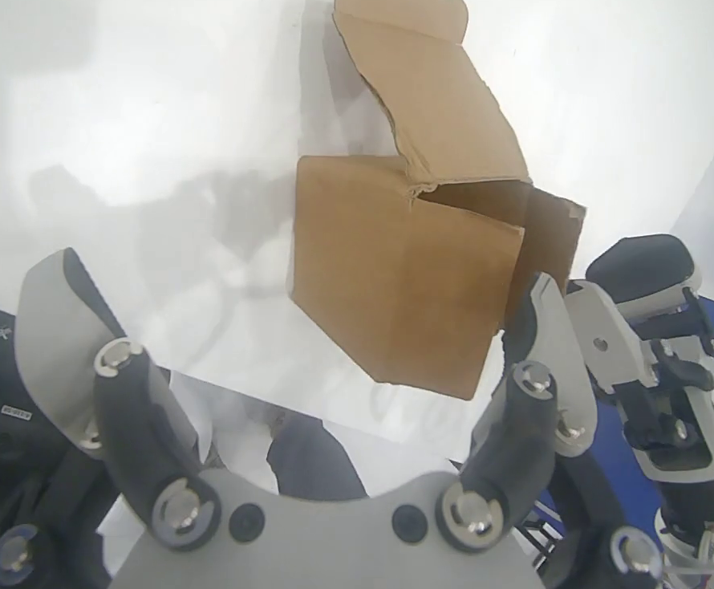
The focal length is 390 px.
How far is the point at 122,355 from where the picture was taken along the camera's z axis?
7.8 cm

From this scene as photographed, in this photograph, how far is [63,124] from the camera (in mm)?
127

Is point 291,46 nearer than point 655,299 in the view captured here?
Yes

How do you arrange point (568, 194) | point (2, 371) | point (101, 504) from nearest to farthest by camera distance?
point (101, 504)
point (568, 194)
point (2, 371)

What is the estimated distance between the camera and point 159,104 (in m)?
0.142

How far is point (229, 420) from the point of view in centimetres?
110.1

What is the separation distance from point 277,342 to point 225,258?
65mm

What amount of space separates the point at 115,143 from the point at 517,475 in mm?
169

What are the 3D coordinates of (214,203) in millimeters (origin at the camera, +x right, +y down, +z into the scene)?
(-67, -43, 174)

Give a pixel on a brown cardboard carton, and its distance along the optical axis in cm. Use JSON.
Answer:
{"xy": [397, 282], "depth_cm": 15.0}

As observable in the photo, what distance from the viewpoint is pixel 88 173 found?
0.457 feet

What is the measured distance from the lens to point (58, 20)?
0.113 metres

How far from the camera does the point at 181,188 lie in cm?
16.2

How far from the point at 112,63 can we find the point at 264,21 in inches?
2.55

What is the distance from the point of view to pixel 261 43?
15.4 centimetres

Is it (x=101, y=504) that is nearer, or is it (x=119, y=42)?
(x=101, y=504)

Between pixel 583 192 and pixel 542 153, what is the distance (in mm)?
94

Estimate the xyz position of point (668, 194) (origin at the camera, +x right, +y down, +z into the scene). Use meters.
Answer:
(0.414, -0.131, 0.505)
